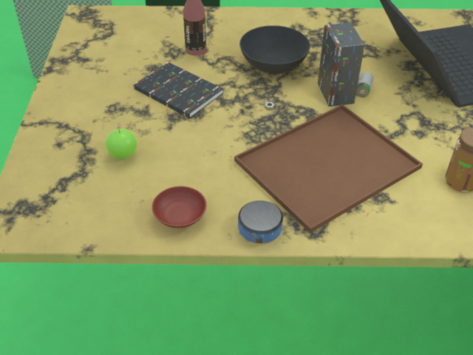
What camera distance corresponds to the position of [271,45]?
1618 mm

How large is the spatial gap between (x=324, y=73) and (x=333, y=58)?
0.087 metres

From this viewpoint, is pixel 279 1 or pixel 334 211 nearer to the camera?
pixel 334 211

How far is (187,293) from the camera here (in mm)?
2102

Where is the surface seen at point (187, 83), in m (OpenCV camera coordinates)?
(-0.119, -0.228, 1.504)

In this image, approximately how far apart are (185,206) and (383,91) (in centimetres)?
60.2

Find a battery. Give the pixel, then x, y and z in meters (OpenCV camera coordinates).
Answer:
(364, 84), at (0.304, -0.220, 1.472)

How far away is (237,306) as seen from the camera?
2.068 metres

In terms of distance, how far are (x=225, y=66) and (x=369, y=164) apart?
479 millimetres

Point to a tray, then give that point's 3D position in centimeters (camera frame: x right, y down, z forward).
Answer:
(327,166), at (19.1, -2.3, 131.2)

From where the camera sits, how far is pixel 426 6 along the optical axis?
3.498 m

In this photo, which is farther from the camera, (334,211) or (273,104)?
(273,104)

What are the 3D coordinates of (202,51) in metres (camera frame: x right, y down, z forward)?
(-0.087, -0.327, 1.613)

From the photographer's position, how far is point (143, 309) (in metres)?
2.057

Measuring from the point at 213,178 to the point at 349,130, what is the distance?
1.111 feet

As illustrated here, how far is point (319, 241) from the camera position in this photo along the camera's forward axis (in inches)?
46.08

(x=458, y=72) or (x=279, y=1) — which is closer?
(x=458, y=72)

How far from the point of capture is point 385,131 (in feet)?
4.597

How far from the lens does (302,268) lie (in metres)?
2.181
